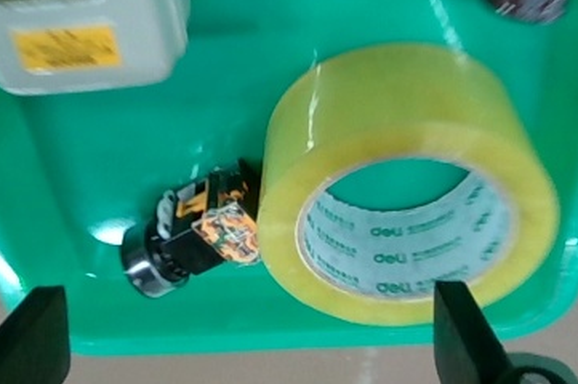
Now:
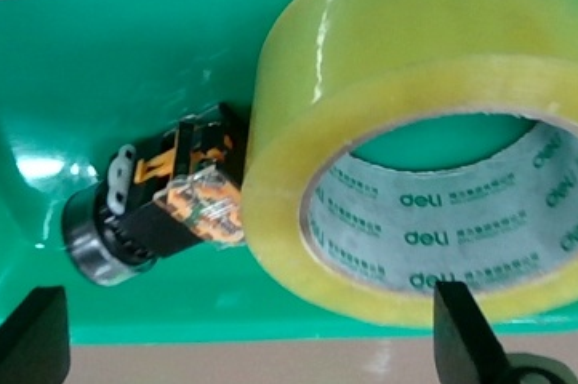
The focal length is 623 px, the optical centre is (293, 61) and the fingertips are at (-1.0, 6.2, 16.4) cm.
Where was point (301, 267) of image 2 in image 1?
[298, 274]
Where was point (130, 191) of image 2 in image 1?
[173, 222]
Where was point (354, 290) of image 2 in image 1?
[336, 293]
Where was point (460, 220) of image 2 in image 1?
[414, 245]
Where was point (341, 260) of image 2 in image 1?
[327, 270]
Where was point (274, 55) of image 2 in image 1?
[278, 123]
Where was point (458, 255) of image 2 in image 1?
[412, 269]
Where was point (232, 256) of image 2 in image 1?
[245, 277]
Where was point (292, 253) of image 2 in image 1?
[291, 262]
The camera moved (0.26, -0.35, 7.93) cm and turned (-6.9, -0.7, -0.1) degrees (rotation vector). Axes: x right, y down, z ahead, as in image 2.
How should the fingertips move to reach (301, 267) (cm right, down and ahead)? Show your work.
Same point in image 1: (298, 274)
Lens distortion: small
With the camera's turn undone = (298, 274) rotated by (6.9, 0.7, 0.1) degrees = (305, 193)
Parallax in y = 193 - 267 = -74 px
Pixels from centre = 193 - 61 = 132 px
Depth = (focal length × move down - pixels from centre × move ahead) / parallax = (623 × (-0.35) - 132 × 7.93) / (-74) = (-218.05 - 1046.76) / (-74) = -1264.81 / (-74) = 17.1 cm
Right of the camera = (x - centre x) × depth / focal length = (301 - 293) × 17.1 / 623 = 0.2 cm
Down from the camera = (y - centre y) × depth / focal length = (267 - 61) × 17.1 / 623 = 5.7 cm
From the fingertips = (right, down, depth) - fingertips = (0.2, 5.7, 17.1) - (-1.0, 6.2, 16.4) = (1.2, -0.5, 0.7) cm
Between the fingers? maybe
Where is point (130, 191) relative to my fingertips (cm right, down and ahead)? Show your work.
Same point in image 1: (173, 222)
Lens distortion: small
With the camera's turn undone = (173, 222) rotated by (6.9, 0.7, 0.1) degrees = (183, 144)
Parallax in x = 183 - 130 = 53 px
Pixels from centre = 183 - 293 = -110 px
Depth = (focal length × move right - pixels from centre × move ahead) / parallax = (623 × 0.26 - (-110) × 7.93) / 53 = (161.98 - (-872.3)) / 53 = 1034.28 / 53 = 19.5 cm
Right of the camera = (x - centre x) × depth / focal length = (130 - 293) × 19.5 / 623 = -5.1 cm
Down from the camera = (y - centre y) × depth / focal length = (191 - 61) × 19.5 / 623 = 4.1 cm
From the fingertips = (right, down, depth) - fingertips = (-5.1, 4.1, 19.5) - (-1.0, 6.2, 16.4) = (-4.1, -2.1, 3.1) cm
Between the fingers? no
